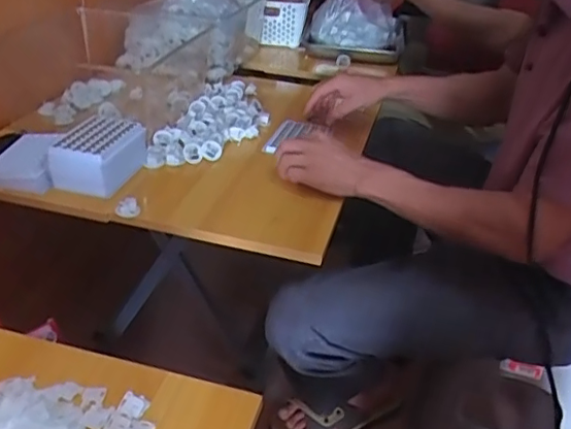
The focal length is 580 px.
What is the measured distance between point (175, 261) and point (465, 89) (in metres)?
0.591

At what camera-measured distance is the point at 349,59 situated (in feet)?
4.550

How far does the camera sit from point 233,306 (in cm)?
109.4

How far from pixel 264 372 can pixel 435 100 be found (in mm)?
589

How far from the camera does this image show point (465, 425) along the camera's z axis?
101.6 cm

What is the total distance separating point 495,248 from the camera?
29.06 inches

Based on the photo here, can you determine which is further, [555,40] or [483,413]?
[483,413]

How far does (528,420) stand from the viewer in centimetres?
115.1

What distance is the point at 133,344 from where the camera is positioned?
3.935ft

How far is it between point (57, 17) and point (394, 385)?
0.964 metres

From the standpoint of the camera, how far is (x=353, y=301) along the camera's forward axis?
75.8 cm

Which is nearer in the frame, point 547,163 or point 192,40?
point 547,163

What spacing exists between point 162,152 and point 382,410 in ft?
2.104

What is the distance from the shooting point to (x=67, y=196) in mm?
820

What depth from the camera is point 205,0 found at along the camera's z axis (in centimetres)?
124.4

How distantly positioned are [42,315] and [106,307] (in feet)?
0.420

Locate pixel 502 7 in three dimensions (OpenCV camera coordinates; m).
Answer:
(0.457, -0.435, 1.228)

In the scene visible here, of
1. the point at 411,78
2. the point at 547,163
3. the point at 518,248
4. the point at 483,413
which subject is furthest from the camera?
the point at 483,413

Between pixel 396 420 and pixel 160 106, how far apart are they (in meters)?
0.762

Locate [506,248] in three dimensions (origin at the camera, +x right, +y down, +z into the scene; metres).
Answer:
(0.277, 0.042, 0.732)

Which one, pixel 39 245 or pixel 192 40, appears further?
pixel 192 40

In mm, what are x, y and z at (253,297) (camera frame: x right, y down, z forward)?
(-59, 150, 1056)

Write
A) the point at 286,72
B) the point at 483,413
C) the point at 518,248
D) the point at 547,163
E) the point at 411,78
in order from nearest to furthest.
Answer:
the point at 547,163
the point at 518,248
the point at 411,78
the point at 483,413
the point at 286,72
